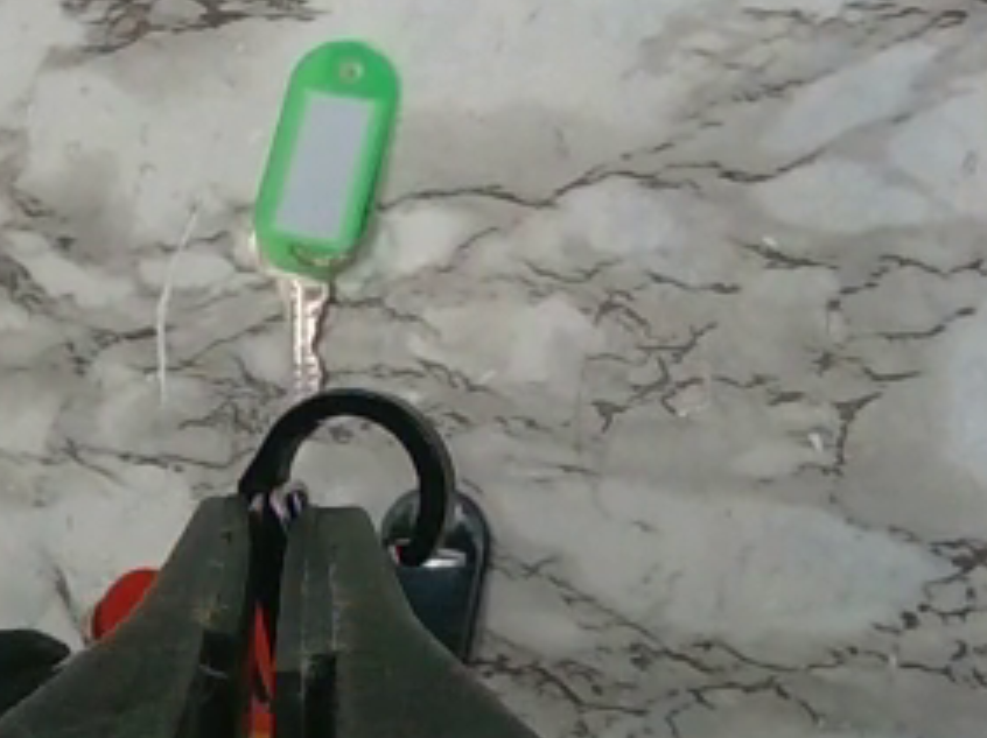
Input: The gripper's maximum opening is 0.04 metres. Is the green key tag at (344, 96) too wide to go between the fingers? Return JSON.
Output: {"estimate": false}
Input: Keeping the camera still, which direction would the green key tag at (344, 96) have to move to be centred left-to-right in the image? Answer left or right. Return JSON.
Output: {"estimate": "right"}
